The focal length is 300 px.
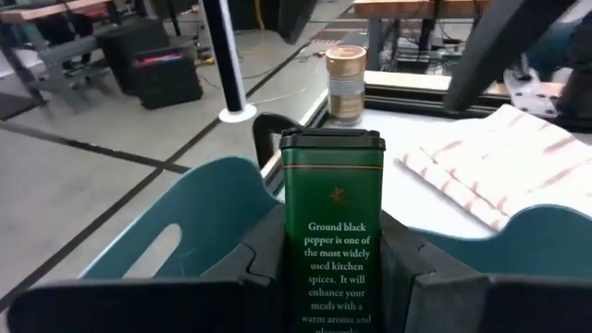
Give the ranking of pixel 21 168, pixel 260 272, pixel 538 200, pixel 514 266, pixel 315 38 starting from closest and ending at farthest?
1. pixel 260 272
2. pixel 514 266
3. pixel 538 200
4. pixel 21 168
5. pixel 315 38

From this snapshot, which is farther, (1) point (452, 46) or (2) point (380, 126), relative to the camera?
(1) point (452, 46)

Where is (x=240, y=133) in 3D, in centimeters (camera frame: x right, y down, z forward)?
(-41.0, -25.5, 216.3)

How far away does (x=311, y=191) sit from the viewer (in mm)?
84

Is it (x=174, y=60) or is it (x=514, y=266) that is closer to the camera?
(x=514, y=266)

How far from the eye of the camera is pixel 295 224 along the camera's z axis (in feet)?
0.275

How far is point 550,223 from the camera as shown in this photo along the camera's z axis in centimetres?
19.3

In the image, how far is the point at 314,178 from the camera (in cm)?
8.4

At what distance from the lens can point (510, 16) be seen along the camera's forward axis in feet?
0.244

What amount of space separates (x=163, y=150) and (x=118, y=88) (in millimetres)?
1518

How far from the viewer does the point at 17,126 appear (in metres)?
2.594

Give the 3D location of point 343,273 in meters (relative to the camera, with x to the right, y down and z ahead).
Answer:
(0.012, 0.028, 0.082)

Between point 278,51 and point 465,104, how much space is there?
3679 millimetres

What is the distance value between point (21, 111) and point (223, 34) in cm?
232.2

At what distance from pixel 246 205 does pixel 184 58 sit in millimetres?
2556

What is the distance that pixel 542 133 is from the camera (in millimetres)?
382

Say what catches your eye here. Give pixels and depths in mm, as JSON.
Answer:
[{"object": "green pepper tin", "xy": [332, 227], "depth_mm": 83}]

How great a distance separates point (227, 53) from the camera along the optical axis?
2.087 metres
